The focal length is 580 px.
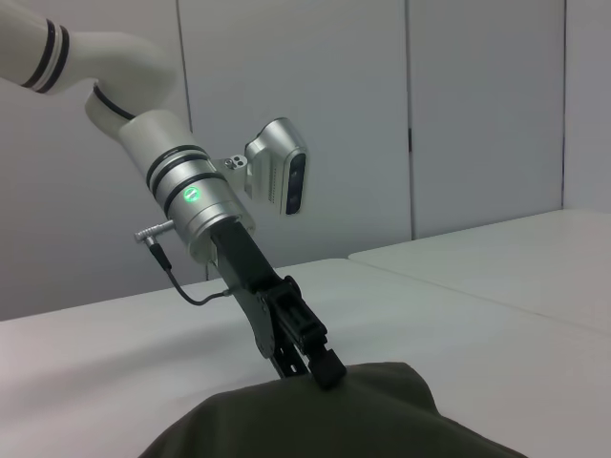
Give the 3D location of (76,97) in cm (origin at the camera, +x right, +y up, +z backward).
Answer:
(-39.5, 22.6, -98.6)

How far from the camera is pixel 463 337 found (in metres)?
0.60

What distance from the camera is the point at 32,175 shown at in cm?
100.6

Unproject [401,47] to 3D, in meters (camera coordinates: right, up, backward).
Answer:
(0.162, 0.329, -1.038)

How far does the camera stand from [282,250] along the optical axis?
108.4 cm

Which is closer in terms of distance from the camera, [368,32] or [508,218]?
[368,32]

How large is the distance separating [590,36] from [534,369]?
34.93 inches

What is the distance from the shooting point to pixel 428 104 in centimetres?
107.7

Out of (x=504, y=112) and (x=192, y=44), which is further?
(x=504, y=112)

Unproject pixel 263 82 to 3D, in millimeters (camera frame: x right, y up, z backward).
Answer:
(-82, 263, -1023)

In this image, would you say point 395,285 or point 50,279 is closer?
point 395,285

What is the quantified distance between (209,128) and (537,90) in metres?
0.67

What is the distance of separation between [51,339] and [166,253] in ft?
1.29

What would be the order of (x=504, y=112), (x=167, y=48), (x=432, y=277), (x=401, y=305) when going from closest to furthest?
1. (x=401, y=305)
2. (x=432, y=277)
3. (x=167, y=48)
4. (x=504, y=112)

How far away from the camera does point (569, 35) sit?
46.85 inches

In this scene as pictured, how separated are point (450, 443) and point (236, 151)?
2.542 feet

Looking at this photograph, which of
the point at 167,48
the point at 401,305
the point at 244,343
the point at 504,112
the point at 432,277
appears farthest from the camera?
the point at 504,112

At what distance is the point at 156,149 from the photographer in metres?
0.51

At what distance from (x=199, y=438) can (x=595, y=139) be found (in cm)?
109.6

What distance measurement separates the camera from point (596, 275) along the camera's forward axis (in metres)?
0.79

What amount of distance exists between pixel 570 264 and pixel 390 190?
13.88 inches

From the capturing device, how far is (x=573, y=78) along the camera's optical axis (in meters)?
1.21

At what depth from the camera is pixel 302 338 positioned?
40.9cm
